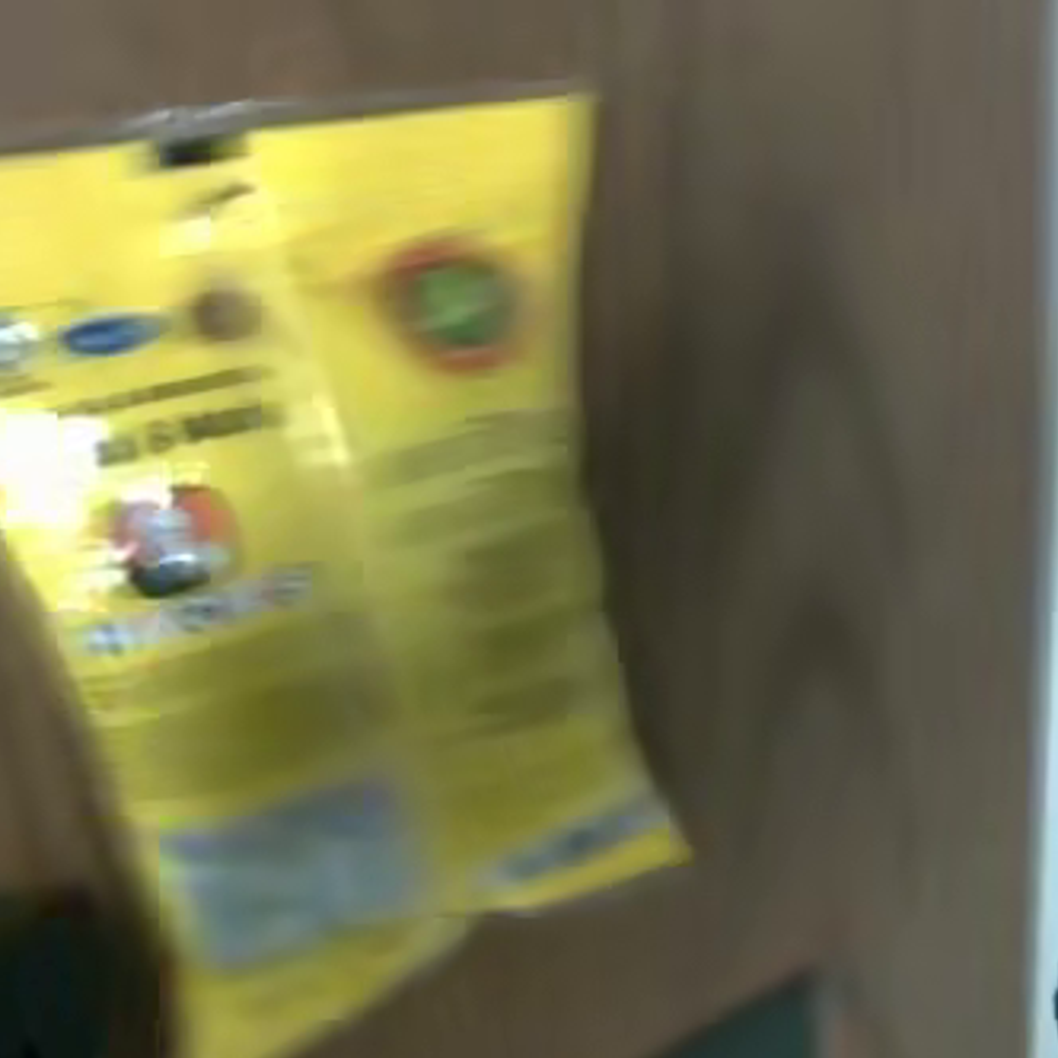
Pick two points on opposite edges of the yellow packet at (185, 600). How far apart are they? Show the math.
Real size ≈ 16.5 cm
Edges: (30, 154), (331, 1021)
Size in the image = √((331 − 30)² + (1021 − 154)²) = 918 px
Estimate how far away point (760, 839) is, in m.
0.29
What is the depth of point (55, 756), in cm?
18.8
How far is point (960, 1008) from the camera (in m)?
0.37
